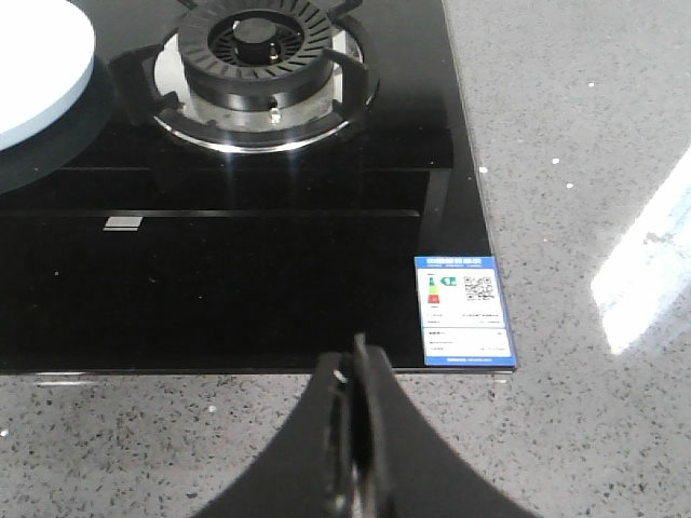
How much distance separates the camera from the blue-and-white label? No need to be exact. Write numbers in words.
Answer:
two hundred eighty-seven millimetres
